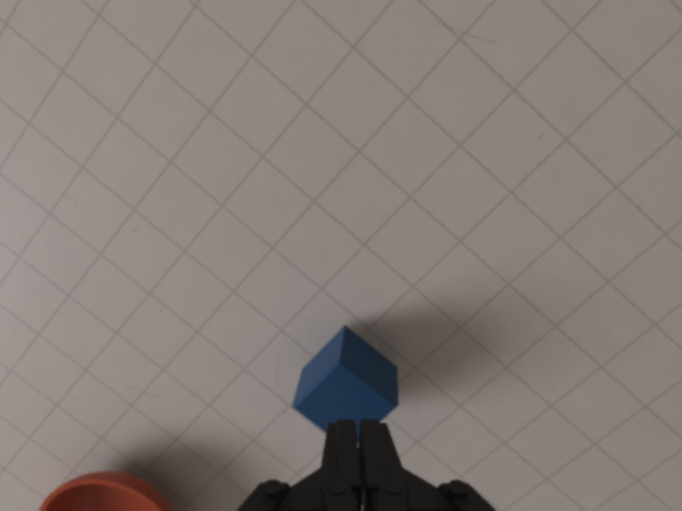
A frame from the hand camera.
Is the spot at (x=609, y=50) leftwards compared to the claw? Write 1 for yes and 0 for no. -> 0
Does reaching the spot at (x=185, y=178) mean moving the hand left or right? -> left
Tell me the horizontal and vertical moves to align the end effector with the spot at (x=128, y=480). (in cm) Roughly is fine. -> left by 11, then down by 11
